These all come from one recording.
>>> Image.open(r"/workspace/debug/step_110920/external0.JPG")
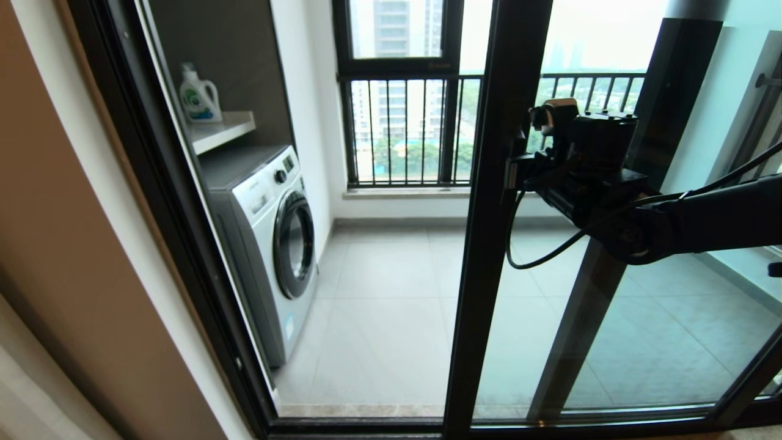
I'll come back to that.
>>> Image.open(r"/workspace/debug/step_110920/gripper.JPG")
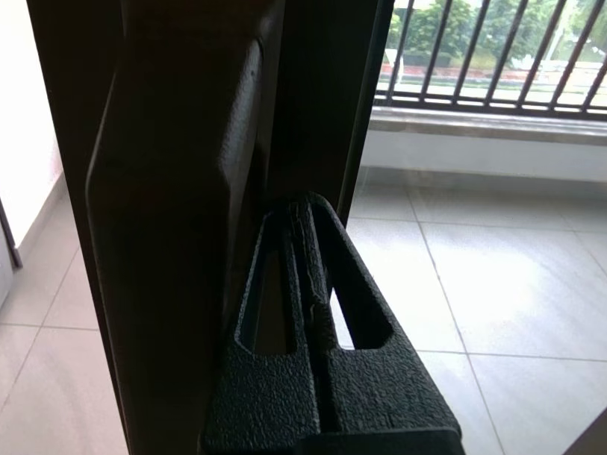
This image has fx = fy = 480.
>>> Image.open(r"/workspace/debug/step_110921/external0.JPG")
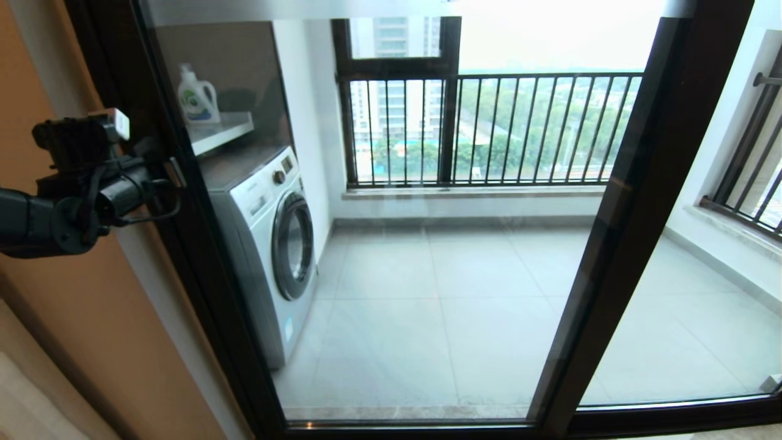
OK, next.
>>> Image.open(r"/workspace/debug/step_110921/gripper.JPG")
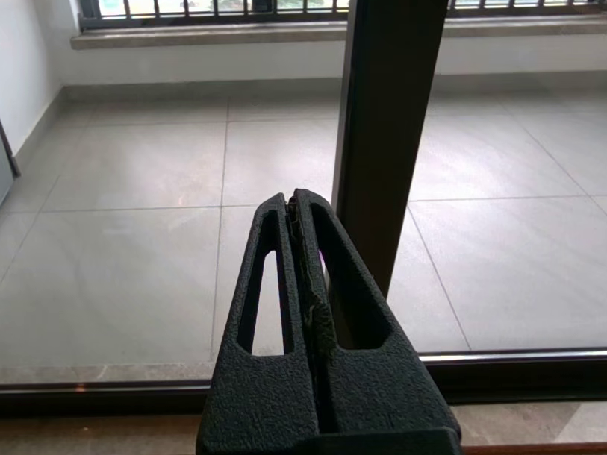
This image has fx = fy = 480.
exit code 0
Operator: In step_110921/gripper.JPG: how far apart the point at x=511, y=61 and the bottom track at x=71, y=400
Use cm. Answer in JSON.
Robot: {"answer_cm": 226}
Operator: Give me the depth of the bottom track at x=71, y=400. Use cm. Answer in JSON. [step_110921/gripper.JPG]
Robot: {"answer_cm": 92}
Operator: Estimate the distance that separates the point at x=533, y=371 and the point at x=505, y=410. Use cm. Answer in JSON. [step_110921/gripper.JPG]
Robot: {"answer_cm": 10}
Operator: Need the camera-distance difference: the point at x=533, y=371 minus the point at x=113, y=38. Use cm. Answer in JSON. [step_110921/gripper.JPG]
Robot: {"answer_cm": -97}
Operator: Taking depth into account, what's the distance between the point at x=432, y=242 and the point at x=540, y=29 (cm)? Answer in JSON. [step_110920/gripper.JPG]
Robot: {"answer_cm": 92}
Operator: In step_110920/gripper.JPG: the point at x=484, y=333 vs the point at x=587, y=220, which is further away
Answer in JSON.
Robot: {"answer": "point at x=587, y=220"}
